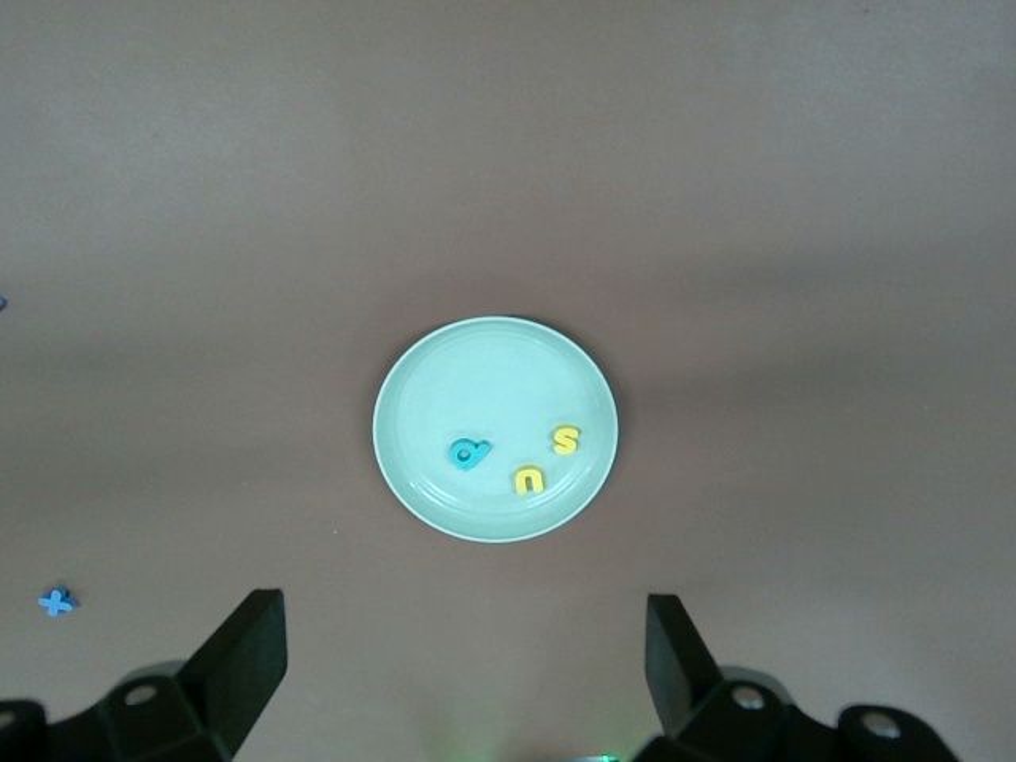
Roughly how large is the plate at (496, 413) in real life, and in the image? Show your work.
Physical size: about 19.8 cm
Opposite edges: (373, 429), (618, 429)
Apparent size = 618 - 373 = 245 px
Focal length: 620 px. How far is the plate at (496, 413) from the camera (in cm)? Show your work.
Depth = focal length * physical size / apparent size = 620 * 19.8 / 245 = 50.1 cm
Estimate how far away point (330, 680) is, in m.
0.609
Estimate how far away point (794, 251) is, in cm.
47.8
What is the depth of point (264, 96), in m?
0.437
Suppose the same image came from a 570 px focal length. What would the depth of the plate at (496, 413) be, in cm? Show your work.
Depth = focal length * physical size / apparent size = 570 * 19.8 / 245 = 46.1 cm
